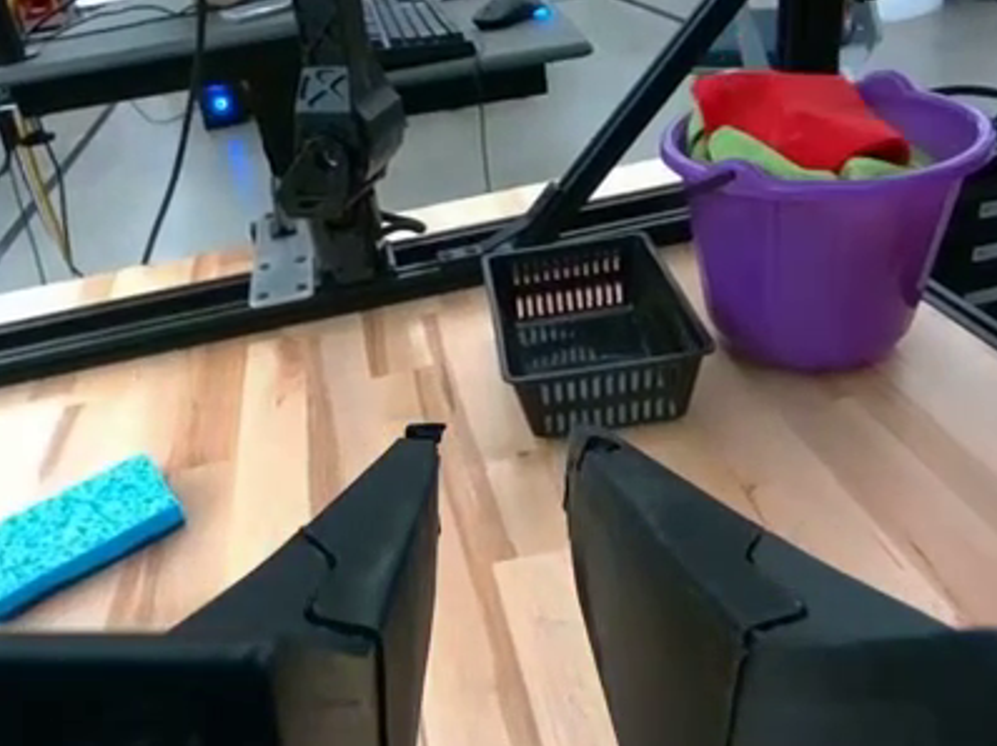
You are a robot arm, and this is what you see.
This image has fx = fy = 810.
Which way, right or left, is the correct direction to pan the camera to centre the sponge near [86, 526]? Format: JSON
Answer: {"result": "left"}
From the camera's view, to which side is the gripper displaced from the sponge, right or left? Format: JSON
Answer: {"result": "right"}
